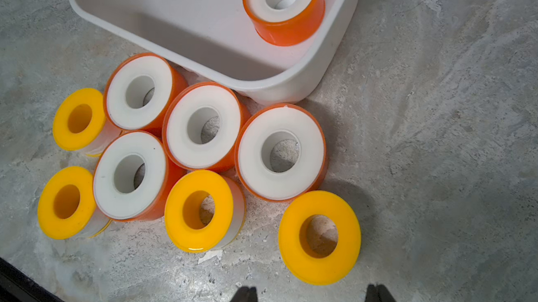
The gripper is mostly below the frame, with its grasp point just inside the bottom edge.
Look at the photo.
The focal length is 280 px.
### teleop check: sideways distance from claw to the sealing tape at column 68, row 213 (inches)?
left: 8.3 inches

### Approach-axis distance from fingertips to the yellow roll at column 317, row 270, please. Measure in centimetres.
6.7 centimetres

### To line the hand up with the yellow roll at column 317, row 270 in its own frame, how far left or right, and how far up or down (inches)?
right: 0.3 inches, down: 2.5 inches

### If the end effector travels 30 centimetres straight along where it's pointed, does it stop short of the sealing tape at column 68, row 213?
nope

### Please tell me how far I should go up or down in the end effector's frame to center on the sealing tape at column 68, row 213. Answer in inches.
down: 2.9 inches

